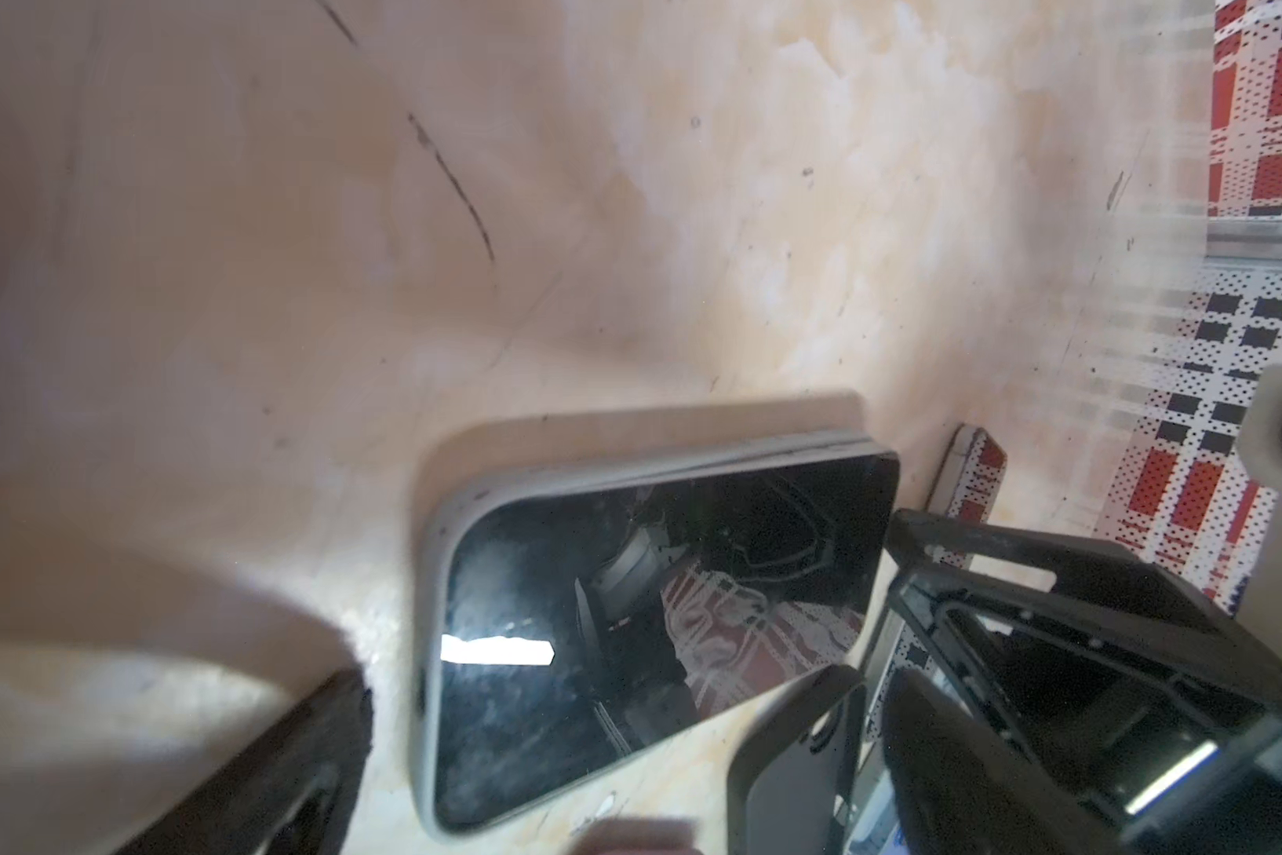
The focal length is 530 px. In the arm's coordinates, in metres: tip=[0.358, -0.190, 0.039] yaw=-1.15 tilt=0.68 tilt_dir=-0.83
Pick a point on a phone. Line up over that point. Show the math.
Phone: at (636, 590)
Going straight down, the gripper lands at: (561, 644)
Offset right in the picture ≈ 0.020 m
Offset up in the picture ≈ 0.004 m
Picture right, in the arm's axes = (cos(yaw), sin(yaw)) = (cos(-1.15), sin(-1.15)) = (0.408, -0.913)
Picture up, in the arm's axes = (-sin(yaw), cos(yaw)) = (0.913, 0.408)
Move = offset right × picture right + offset up × picture up = 0.020 × (0.408, -0.913) + 0.004 × (0.913, 0.408) = (0.012, -0.017) m
Target = tip + move = (0.358, -0.190) + (0.012, -0.017) = (0.370, -0.207) m
Distance to move = √(0.012² + (-0.017)²) = 0.021 m
Lined up before the move (within 0.02 m)? 0.021 ≥ 0.02, so no
